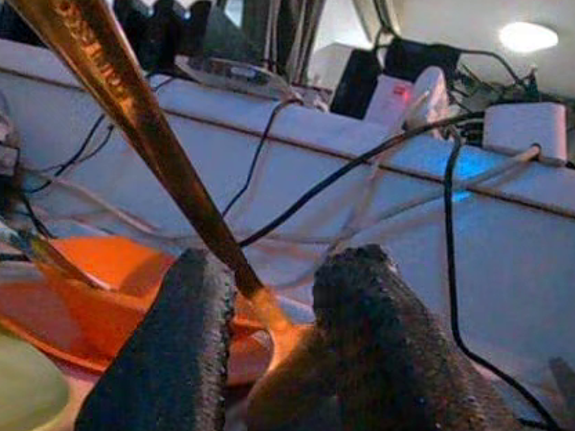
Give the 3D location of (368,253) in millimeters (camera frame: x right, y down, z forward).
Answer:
(14, 7, 99)

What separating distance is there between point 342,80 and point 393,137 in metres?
0.147

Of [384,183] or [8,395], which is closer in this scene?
[8,395]

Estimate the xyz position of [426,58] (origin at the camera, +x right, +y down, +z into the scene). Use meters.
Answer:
(0.144, -0.165, 0.598)

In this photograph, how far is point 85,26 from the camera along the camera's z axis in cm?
9.7

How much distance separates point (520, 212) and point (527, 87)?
11.2cm

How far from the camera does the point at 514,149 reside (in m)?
0.493

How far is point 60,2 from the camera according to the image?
9.0 centimetres

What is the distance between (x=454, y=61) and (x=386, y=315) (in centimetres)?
55.8

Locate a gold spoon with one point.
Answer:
(116, 97)

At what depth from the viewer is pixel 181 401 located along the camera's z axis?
0.201 ft

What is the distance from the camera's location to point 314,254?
0.570m

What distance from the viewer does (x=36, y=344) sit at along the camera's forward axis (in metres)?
0.335

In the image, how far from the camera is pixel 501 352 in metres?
0.507

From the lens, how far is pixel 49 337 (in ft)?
1.149

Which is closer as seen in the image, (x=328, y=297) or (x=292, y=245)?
(x=328, y=297)

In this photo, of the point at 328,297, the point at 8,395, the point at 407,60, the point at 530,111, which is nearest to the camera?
the point at 328,297

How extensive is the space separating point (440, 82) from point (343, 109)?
114mm
